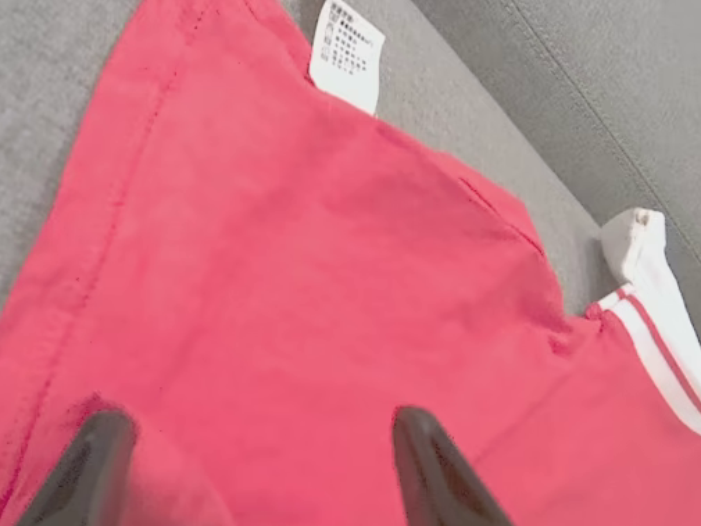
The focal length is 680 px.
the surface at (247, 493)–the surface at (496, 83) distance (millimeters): 356
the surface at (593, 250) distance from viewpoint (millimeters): 362
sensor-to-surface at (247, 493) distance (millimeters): 172
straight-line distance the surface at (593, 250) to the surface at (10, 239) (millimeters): 291
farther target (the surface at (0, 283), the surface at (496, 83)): surface at (496, 83)
